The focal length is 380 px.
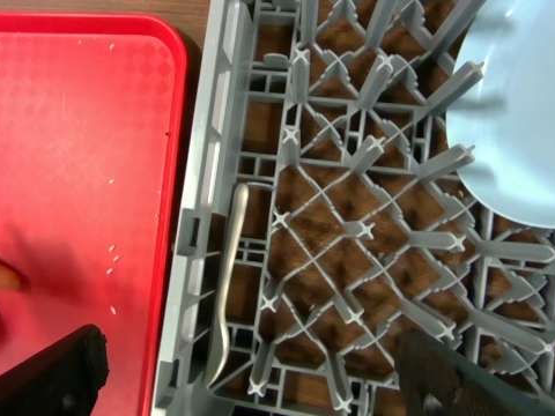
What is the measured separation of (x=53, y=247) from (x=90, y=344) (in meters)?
0.301

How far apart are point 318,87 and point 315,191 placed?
0.286ft

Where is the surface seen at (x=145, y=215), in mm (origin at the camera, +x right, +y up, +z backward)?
(-120, -7, -332)

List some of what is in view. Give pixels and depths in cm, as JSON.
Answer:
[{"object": "rack", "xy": [346, 232], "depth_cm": 31.2}]

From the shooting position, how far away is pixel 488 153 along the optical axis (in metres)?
0.269

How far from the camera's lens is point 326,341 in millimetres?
313

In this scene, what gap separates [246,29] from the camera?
0.291 meters

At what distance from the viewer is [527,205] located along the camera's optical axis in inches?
9.46

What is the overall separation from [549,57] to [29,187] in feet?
1.393

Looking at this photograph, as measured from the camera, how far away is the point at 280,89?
1.064 ft

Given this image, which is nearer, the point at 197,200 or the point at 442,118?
the point at 197,200

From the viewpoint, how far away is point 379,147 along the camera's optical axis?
0.785ft

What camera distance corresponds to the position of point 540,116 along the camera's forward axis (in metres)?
0.245

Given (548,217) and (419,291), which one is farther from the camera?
(419,291)

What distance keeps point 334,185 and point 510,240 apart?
5.55 inches

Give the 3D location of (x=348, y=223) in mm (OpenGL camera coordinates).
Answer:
(57, -13, -308)

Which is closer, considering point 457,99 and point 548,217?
point 548,217

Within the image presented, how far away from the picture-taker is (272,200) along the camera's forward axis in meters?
0.312
